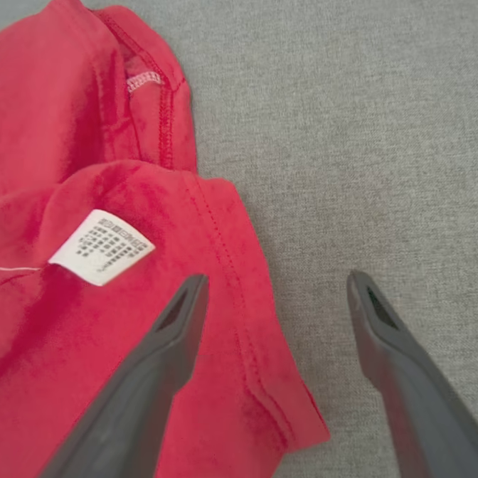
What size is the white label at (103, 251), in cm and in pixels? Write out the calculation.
Real size: about 2.5 cm
Edge pixels: (81, 277), (128, 224)
Apparent size = sqrt((128 - 81)^2 + (277 - 224)^2) = 71 px
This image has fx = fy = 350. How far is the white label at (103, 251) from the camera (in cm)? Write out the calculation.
Depth = focal length * real size / apparent size = 350 * 2.5 / 71 = 12.3 cm
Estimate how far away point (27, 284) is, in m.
0.126
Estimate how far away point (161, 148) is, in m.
0.165
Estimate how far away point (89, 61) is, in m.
0.165
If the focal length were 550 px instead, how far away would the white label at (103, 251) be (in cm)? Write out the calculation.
Depth = focal length * real size / apparent size = 550 * 2.5 / 71 = 19.4 cm
